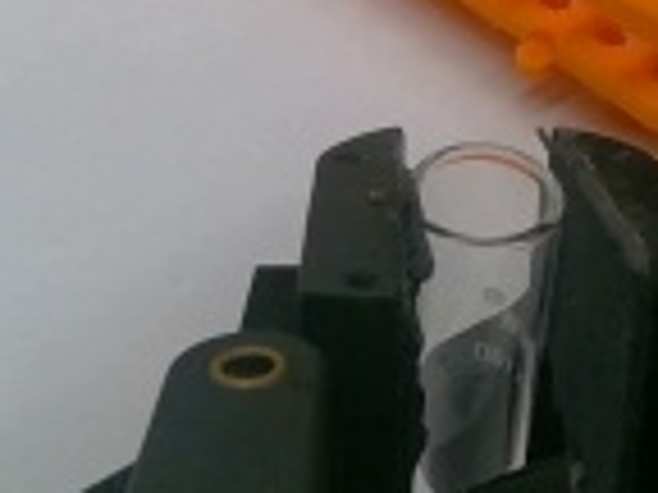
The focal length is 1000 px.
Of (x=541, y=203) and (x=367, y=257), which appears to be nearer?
(x=367, y=257)

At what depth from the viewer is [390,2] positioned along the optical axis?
1.079 feet

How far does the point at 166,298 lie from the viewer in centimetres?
24.2

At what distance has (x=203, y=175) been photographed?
27.0 centimetres

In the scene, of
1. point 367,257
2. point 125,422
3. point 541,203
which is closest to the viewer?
point 367,257

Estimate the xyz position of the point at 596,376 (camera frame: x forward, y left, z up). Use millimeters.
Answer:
(88, -24, -12)

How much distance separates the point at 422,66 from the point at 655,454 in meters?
0.236

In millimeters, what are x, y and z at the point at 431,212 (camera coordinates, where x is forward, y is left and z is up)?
(108, -11, 4)

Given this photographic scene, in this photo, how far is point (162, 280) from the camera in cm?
24.5

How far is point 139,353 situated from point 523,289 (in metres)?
0.144

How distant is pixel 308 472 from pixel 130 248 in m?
0.194

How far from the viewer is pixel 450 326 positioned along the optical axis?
0.104m

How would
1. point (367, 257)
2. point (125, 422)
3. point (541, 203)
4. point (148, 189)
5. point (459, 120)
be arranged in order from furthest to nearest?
1. point (459, 120)
2. point (148, 189)
3. point (125, 422)
4. point (541, 203)
5. point (367, 257)

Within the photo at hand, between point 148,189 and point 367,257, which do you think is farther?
point 148,189

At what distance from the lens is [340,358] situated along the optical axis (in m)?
0.083

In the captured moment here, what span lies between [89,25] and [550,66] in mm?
144

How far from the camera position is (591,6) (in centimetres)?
26.8

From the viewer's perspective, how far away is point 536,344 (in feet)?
0.359

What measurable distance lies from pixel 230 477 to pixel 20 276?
0.193 m

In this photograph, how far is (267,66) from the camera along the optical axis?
303 mm

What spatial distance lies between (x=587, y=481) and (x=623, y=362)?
14mm

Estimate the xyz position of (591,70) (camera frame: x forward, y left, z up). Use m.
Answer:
(0.277, -0.075, 0.050)
